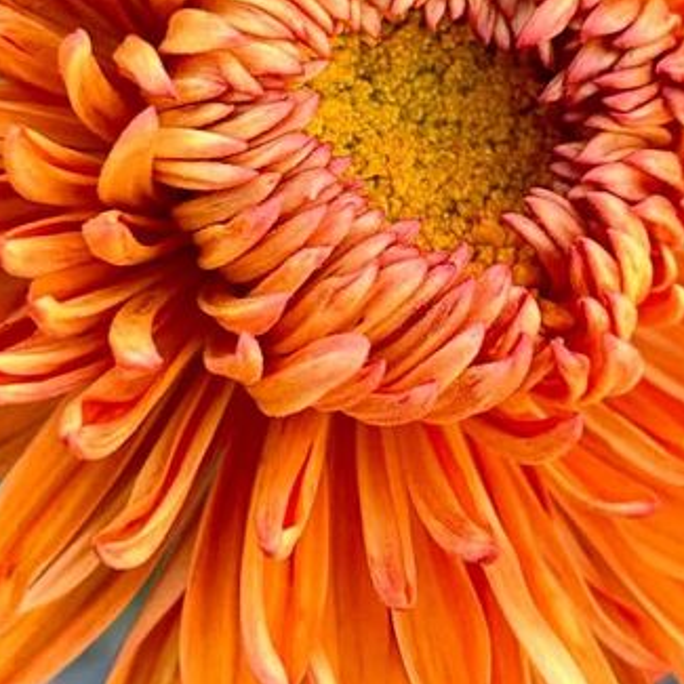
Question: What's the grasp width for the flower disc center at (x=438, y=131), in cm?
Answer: 2.1 centimeters

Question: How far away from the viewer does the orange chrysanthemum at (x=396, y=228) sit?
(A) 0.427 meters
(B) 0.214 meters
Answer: (B) 0.214 meters

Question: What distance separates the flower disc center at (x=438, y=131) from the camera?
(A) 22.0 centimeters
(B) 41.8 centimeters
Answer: (A) 22.0 centimeters

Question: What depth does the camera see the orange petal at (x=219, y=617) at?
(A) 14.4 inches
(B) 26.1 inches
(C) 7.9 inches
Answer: (C) 7.9 inches

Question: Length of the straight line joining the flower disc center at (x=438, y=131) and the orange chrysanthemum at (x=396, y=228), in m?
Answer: 0.011 meters

